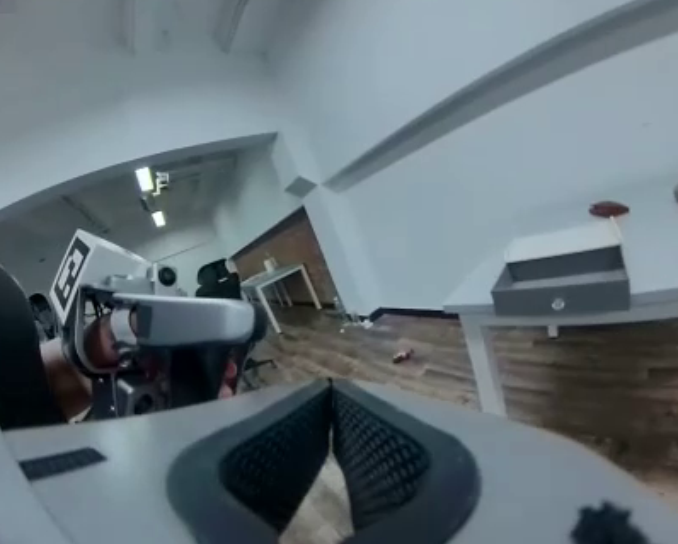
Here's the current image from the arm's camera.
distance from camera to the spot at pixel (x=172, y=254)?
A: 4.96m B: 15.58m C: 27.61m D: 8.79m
A: 4.96m
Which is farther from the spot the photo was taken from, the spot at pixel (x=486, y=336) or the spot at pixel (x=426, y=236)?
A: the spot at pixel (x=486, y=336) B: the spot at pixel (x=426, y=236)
B: the spot at pixel (x=426, y=236)
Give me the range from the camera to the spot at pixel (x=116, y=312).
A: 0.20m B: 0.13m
B: 0.13m
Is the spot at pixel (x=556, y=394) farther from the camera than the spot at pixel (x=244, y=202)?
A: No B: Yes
A: No
